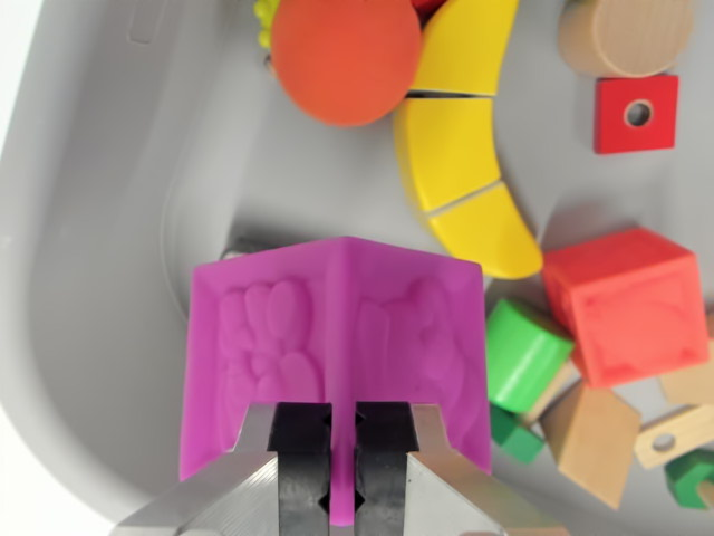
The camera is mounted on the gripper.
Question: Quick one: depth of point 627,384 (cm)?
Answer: Point 627,384 sits about 32.6 cm away.

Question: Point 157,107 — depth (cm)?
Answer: That's 23.1 cm.

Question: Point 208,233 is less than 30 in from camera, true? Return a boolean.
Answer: True

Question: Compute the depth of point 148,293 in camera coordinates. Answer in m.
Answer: Roughly 0.276 m.

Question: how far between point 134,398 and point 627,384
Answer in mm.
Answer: I get 263 mm.

